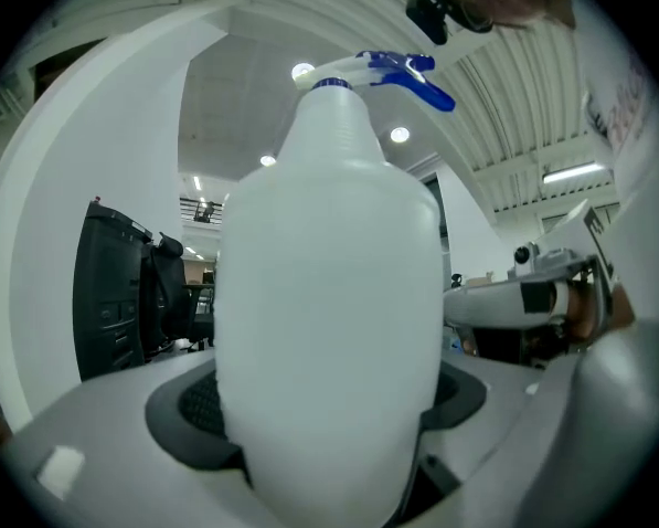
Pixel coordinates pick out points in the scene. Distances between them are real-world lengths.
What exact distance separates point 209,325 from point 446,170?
5.697 m

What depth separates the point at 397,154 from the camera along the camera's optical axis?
4121 mm

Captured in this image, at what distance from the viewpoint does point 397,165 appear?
447.6 cm

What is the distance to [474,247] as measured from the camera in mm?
3175

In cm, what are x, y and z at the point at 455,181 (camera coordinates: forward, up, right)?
(350.9, 216.8, 328.2)

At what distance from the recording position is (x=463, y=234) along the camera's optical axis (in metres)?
3.392

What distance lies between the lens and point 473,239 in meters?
3.195

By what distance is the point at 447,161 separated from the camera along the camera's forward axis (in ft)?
5.020

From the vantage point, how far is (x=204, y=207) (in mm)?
4240

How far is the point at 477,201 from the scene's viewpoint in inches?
84.68

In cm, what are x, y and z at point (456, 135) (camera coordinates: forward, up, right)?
(132.7, 145.1, 141.9)

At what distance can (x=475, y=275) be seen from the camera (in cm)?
312.1

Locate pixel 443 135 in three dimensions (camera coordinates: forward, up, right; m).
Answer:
(1.206, 1.263, 1.107)
